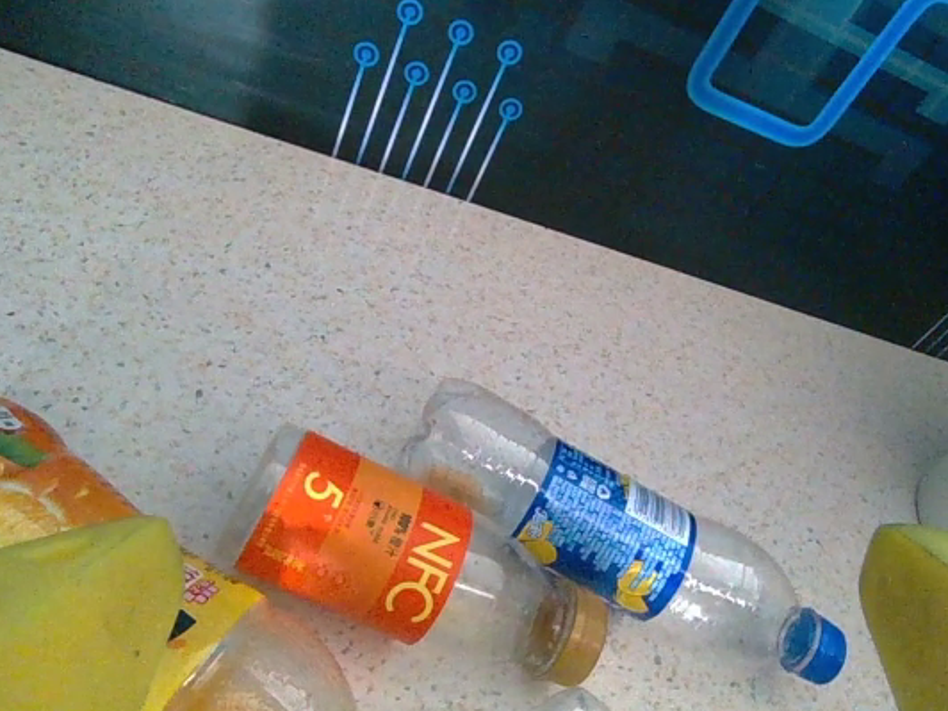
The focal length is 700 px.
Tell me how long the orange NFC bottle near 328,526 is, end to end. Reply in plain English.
The longest side of the orange NFC bottle near 328,526 is approximately 15.5 centimeters.

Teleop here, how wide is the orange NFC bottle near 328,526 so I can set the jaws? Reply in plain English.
The width across the orange NFC bottle near 328,526 works out to 5.4 centimeters.

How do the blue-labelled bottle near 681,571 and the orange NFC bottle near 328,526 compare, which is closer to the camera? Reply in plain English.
Looking at the blue-labelled bottle near 681,571 and the orange NFC bottle near 328,526, what sits nearer the lens is the orange NFC bottle.

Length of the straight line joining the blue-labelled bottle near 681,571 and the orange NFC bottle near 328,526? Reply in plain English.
From the blue-labelled bottle near 681,571 to the orange NFC bottle near 328,526 it is 16.0 centimeters.

